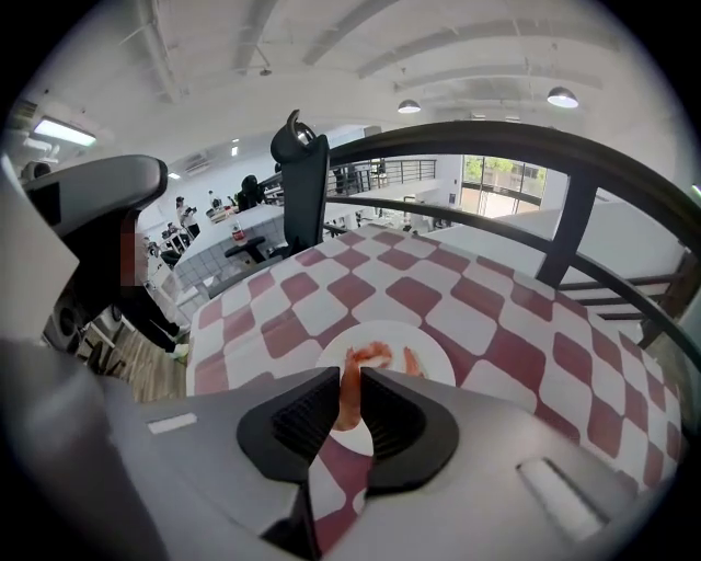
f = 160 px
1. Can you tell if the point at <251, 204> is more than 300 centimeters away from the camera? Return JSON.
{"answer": false}
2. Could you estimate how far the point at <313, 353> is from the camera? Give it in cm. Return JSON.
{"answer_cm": 20.7}
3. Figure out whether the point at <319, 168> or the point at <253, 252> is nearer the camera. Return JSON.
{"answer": "point at <319, 168>"}
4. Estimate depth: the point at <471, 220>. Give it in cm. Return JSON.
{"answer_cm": 35.4}
